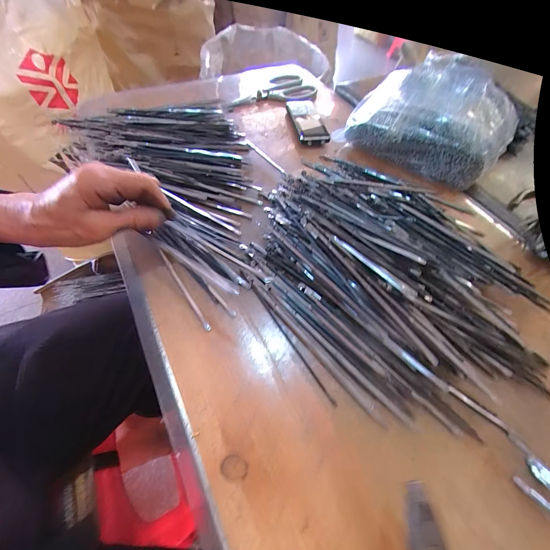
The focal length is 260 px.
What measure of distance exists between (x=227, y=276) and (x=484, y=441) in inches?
11.01

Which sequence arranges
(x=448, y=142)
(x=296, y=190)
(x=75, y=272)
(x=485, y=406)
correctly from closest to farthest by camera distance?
(x=485, y=406) < (x=296, y=190) < (x=448, y=142) < (x=75, y=272)

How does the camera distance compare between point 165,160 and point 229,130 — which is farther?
point 229,130

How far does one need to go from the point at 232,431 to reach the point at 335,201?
0.249 meters

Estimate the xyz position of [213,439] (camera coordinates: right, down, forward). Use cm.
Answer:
(-5.0, 13.4, 21.1)

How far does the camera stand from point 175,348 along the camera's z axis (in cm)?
25.5

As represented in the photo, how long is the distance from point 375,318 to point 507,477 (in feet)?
0.511

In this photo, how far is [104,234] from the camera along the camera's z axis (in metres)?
0.234

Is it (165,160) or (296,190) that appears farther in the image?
(165,160)

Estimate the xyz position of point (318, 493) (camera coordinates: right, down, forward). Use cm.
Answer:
(3.3, 16.5, 19.6)

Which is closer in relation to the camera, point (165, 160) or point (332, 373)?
point (332, 373)

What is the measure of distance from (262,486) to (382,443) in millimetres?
103

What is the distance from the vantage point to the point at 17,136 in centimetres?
54.0

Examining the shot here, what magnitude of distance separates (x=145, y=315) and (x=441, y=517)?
302 mm

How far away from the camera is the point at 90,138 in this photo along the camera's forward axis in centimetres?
38.6

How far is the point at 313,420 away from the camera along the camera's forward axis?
8.78 inches

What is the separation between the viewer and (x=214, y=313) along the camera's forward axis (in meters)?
0.271

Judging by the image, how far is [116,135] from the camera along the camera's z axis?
38.5cm

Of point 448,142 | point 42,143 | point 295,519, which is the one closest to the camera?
point 295,519

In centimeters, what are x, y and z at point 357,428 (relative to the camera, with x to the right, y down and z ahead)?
(7.1, 13.1, 22.2)

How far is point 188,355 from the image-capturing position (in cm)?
25.1

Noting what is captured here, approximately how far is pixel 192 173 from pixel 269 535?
1.290 ft

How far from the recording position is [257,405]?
0.743 ft
